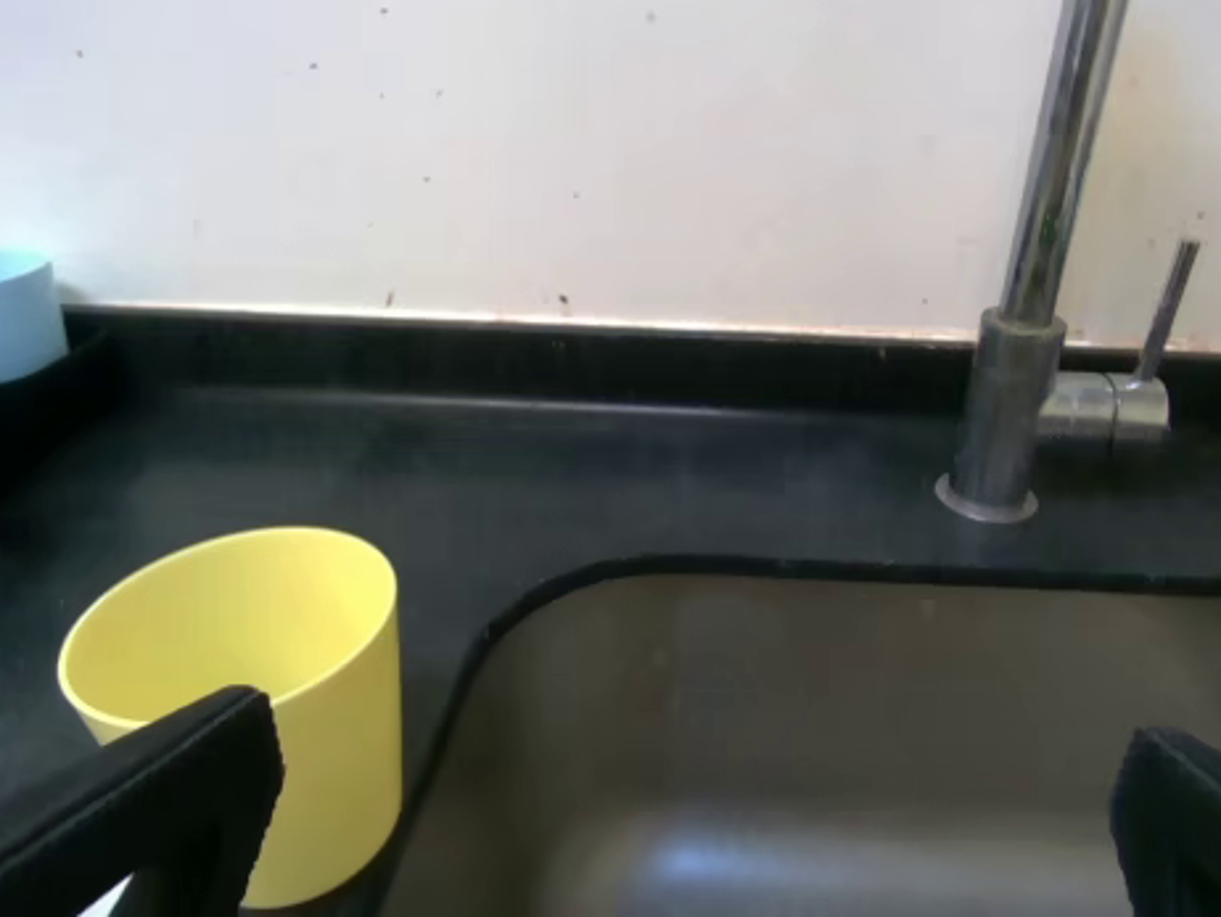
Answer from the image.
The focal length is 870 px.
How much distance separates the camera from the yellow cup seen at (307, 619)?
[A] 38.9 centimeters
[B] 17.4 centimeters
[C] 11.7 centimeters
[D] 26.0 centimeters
[D] 26.0 centimeters
